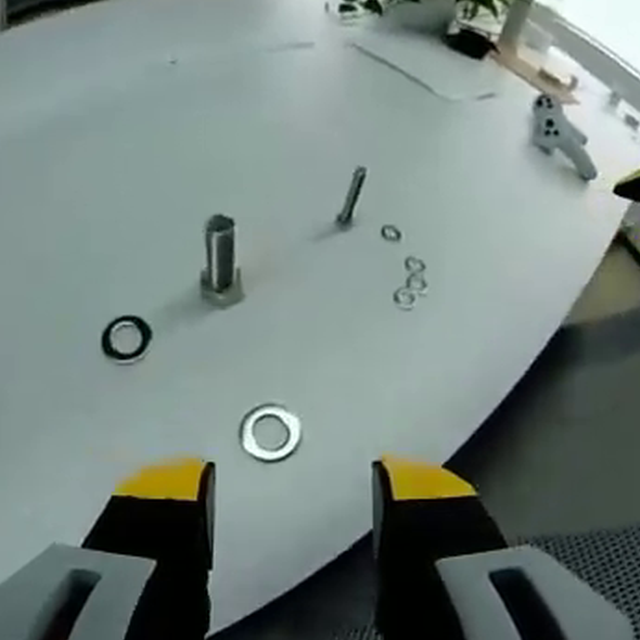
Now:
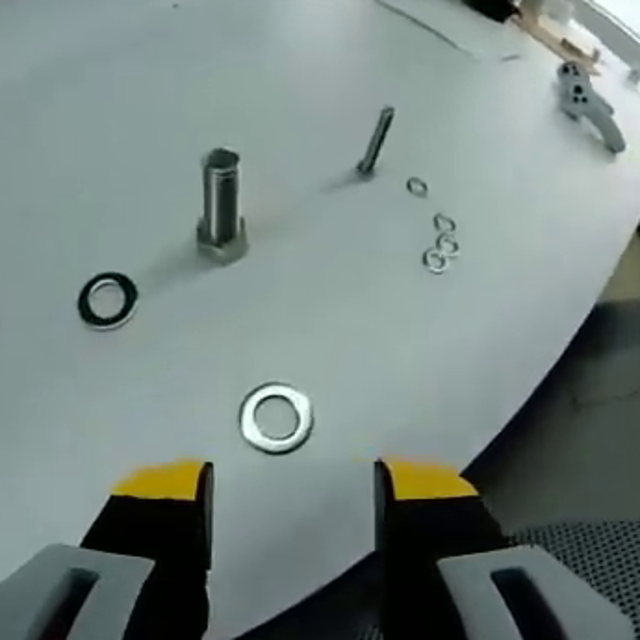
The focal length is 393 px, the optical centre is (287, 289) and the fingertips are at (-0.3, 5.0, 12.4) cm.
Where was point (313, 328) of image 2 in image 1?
[301, 359]
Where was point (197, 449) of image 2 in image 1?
[200, 455]
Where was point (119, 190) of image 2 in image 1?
[130, 242]
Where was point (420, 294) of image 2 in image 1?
[393, 328]
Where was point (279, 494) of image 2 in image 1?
[274, 497]
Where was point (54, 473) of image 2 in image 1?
[79, 485]
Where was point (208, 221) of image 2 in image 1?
[210, 273]
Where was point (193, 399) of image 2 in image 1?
[200, 420]
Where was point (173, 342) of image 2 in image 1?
[182, 373]
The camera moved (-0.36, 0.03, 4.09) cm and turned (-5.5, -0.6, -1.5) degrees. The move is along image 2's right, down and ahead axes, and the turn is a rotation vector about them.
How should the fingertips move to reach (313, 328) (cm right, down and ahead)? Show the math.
In image 1: (301, 359)
Lens distortion: small
Without the rotation = (301, 359) rotated by (5.5, 0.6, 1.5) degrees = (304, 321)
Shift in x = 304 − 313 = -9 px, too small to triangulate
Depth by eye ≈ 21.4 cm
Right of the camera = (x − centre x) × depth ÷ focal length = (313 − 287) × 21.4 ÷ 393 = 1.4 cm
Down from the camera = (y − centre y) × depth ÷ focal length = (328 − 289) × 21.4 ÷ 393 = 2.1 cm
Offset = (right, down, depth) − fingertips = (1.4, 2.1, 21.4) − (-0.3, 5.0, 12.4) = (1.7, -2.9, 9.0) cm
Between the fingers? no
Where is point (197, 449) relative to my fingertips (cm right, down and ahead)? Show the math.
In image 1: (200, 455)
Lens distortion: too large to triangulate
Depth by eye ≈ 17.4 cm
Right of the camera ≈ -4.3 cm
Down from the camera ≈ 7.7 cm
Offset = (right, down, depth) − fingertips = (-4.3, 7.7, 17.4) − (-0.3, 5.0, 12.4) = (-4.0, 2.7, 5.0) cm
Between the fingers? no
